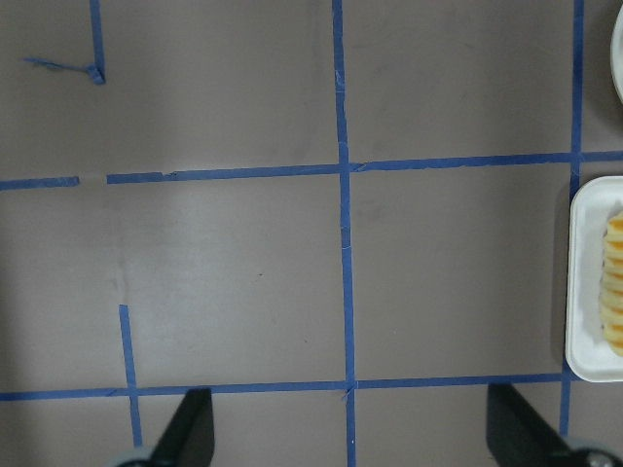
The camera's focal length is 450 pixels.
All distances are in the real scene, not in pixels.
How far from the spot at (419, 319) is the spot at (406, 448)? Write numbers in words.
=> fifteen centimetres
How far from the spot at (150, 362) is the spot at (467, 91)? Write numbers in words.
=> forty-five centimetres
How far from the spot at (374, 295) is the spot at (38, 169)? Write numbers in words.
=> thirty-eight centimetres
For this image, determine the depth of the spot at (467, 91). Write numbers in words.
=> forty-six centimetres
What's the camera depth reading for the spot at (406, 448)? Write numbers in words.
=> fifty-two centimetres
